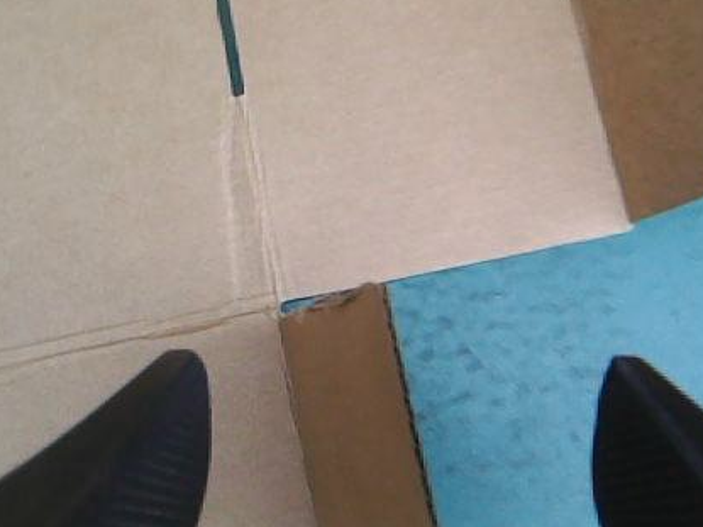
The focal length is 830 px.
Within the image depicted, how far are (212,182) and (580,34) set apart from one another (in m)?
0.119

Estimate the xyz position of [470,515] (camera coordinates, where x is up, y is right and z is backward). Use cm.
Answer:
(-6.7, 3.2, -23.0)

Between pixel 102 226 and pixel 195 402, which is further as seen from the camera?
pixel 102 226

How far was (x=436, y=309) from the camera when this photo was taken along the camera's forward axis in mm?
235

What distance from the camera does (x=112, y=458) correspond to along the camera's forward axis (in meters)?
0.091

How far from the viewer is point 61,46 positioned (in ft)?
0.773

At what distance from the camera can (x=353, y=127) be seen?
0.785ft

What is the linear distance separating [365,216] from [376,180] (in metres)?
0.011

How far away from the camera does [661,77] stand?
22.0cm

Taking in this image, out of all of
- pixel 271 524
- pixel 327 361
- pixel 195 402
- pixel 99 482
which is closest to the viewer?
pixel 99 482

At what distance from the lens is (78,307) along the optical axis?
229 millimetres

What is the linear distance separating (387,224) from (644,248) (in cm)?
7.6

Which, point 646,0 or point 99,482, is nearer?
point 99,482

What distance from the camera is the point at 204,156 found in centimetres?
23.5

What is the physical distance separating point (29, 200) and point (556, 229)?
14.6cm

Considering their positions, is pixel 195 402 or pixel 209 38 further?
pixel 209 38

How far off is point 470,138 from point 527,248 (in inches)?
1.42

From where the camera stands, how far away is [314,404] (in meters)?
0.209

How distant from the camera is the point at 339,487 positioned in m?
0.200

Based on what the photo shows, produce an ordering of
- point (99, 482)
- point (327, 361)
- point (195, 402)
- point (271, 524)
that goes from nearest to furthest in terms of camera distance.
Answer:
1. point (99, 482)
2. point (195, 402)
3. point (327, 361)
4. point (271, 524)

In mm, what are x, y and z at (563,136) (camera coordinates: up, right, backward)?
(38, 63, -243)

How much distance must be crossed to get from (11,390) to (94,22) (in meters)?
0.102

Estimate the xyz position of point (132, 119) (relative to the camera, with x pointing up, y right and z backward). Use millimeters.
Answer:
(40, -61, -235)
